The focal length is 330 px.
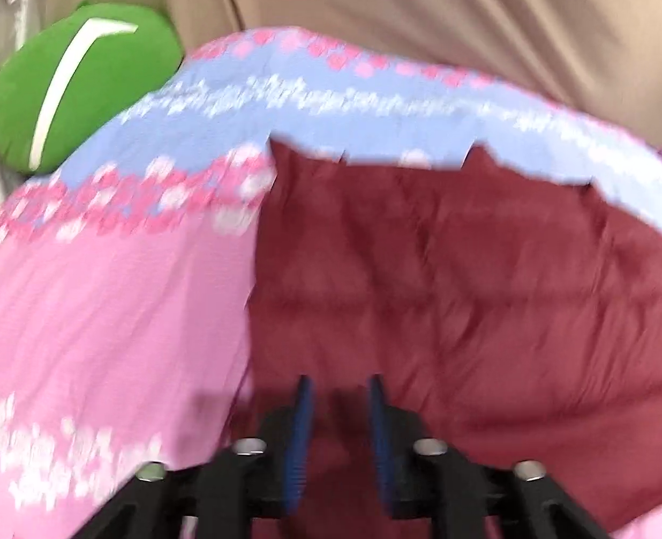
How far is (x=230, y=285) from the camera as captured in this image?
220 millimetres

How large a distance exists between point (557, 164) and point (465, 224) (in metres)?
0.288

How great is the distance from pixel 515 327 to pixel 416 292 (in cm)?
6.3

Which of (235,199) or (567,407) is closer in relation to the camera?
(567,407)

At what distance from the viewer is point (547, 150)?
14.43 inches

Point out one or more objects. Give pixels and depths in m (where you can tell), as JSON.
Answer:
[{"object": "floral bedspread", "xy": [89, 315], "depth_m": 0.194}, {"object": "beige headboard", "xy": [448, 20]}, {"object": "green cushion", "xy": [79, 84]}, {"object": "dark red garment", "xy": [475, 298], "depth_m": 0.174}]

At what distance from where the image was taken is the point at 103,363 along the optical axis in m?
0.169

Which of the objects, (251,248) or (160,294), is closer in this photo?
(160,294)

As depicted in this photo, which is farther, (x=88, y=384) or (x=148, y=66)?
(x=148, y=66)

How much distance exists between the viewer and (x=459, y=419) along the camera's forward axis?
0.447ft

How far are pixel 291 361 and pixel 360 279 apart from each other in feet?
0.197

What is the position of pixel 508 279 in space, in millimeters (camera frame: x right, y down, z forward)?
(108, 4, 179)

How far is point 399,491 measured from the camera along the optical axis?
0.062 metres

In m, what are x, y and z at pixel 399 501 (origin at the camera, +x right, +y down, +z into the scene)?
(0.015, 0.052, 0.059)

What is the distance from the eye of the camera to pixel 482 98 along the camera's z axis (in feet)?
1.421

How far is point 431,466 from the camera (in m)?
0.066

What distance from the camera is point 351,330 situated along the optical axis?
165 mm

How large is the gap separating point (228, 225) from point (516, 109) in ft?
1.527
